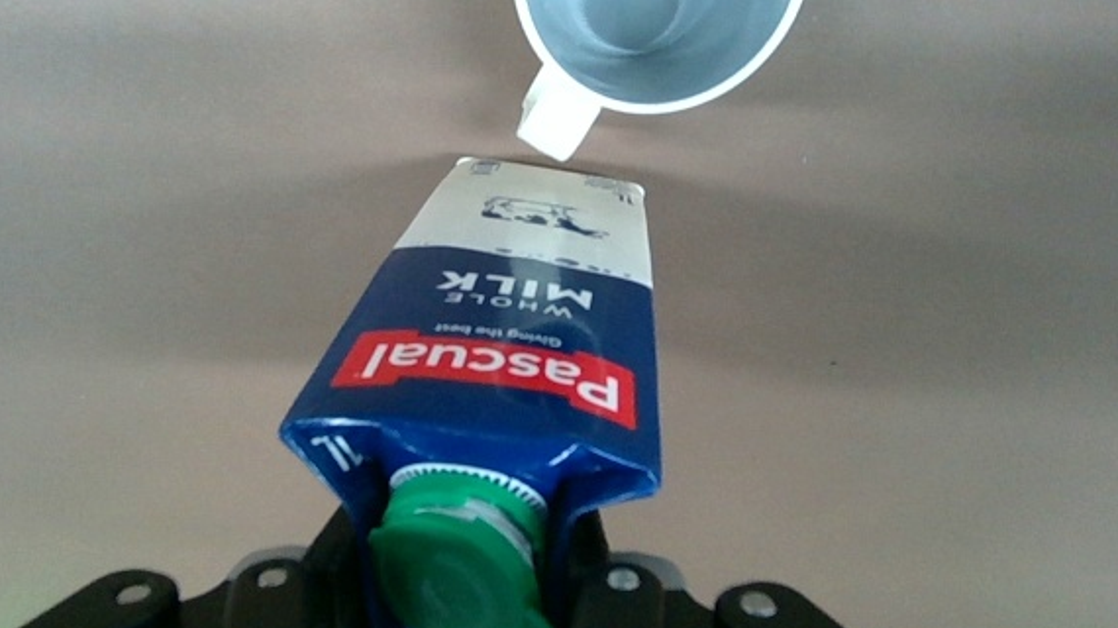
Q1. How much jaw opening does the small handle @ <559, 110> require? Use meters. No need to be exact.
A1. 0.02

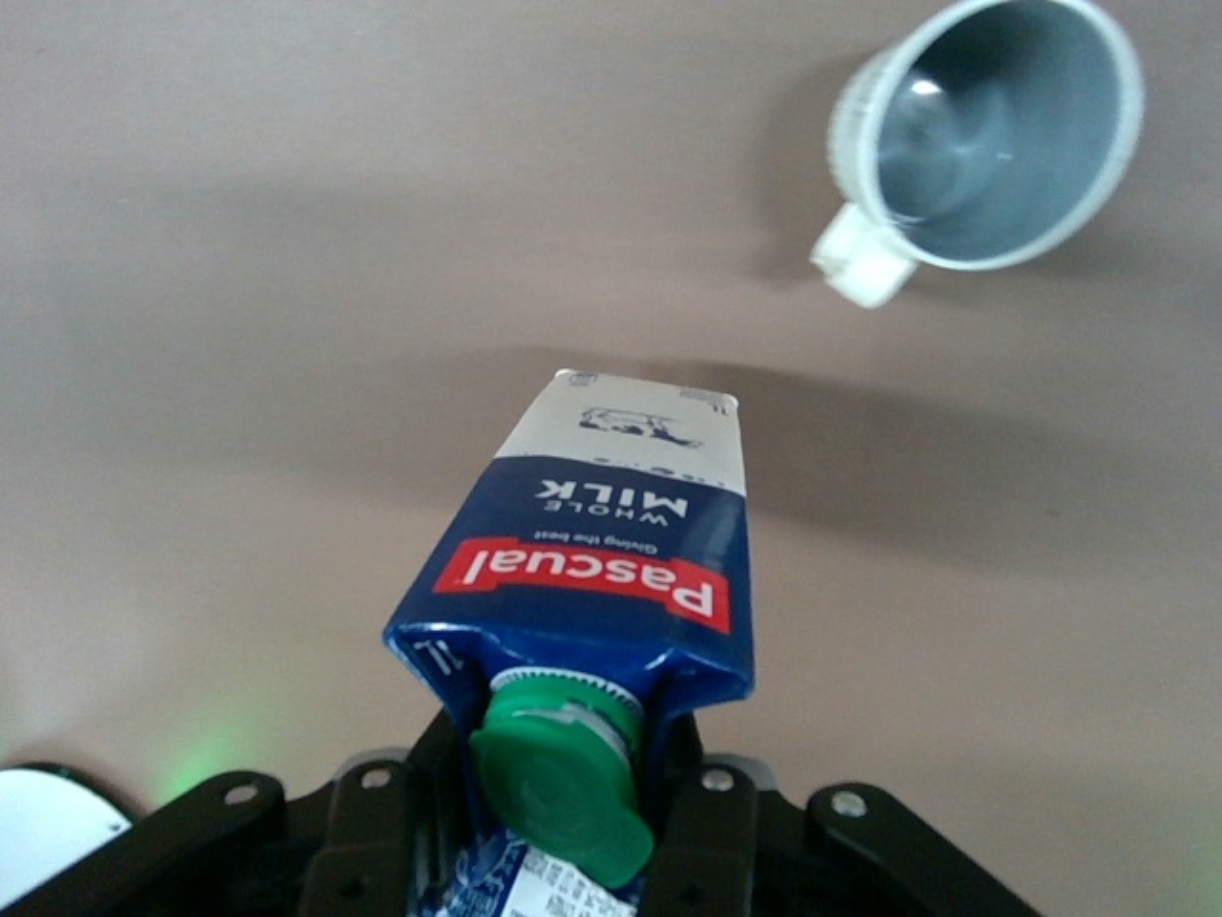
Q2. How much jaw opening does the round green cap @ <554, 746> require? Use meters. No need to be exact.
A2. 0.03

